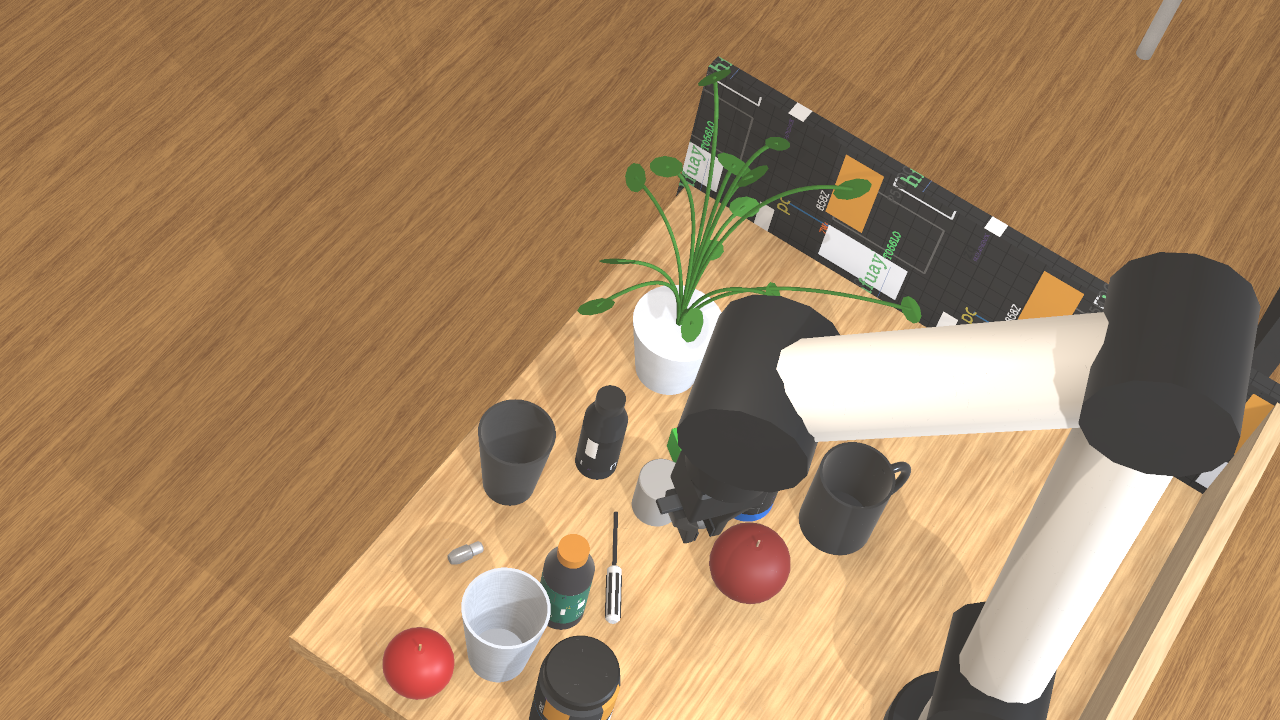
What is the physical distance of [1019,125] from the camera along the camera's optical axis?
310.0 centimetres

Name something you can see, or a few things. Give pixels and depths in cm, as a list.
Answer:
- cylinder [652,490]: 183.5 cm
- mug [854,486]: 191.1 cm

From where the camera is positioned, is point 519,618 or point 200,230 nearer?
point 519,618

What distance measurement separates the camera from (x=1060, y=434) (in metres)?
2.01

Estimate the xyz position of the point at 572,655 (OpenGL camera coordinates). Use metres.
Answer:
(-0.061, -0.267, -1.642)

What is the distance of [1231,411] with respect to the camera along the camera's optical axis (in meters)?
1.17

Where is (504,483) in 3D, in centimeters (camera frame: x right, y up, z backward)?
(-13.6, -12.4, -181.7)

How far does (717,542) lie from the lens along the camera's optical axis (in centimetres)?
181.6

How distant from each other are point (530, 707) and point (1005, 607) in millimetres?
496

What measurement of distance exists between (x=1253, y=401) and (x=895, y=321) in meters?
0.41

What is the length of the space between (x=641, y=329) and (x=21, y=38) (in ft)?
4.87

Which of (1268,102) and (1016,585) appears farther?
(1268,102)

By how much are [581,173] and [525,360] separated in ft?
1.23

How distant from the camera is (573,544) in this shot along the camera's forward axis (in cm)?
170.8

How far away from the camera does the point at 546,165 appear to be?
2.91 metres

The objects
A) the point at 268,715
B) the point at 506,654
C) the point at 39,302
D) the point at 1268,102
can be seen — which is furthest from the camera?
the point at 1268,102

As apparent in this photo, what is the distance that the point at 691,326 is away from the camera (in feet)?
6.03

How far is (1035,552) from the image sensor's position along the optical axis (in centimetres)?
141.7
